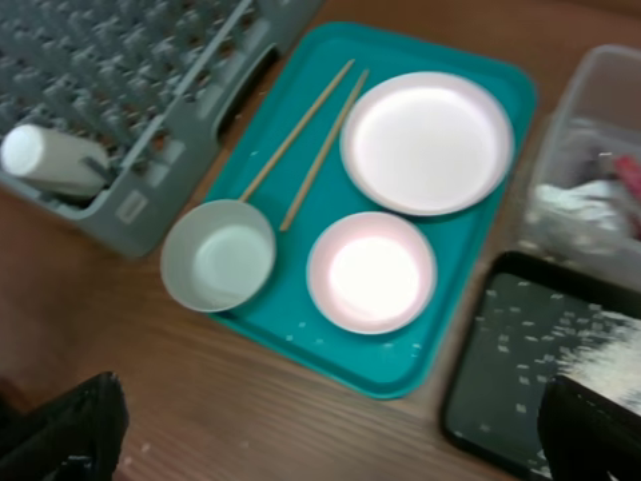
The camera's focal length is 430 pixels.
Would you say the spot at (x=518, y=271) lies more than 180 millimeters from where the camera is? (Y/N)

Y

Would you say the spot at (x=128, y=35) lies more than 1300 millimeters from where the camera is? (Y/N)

N

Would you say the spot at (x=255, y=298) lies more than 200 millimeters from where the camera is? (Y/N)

Y

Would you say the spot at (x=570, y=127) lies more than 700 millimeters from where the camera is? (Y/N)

N

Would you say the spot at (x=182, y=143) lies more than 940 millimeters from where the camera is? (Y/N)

N

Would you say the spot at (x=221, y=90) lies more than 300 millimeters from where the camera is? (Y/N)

Y

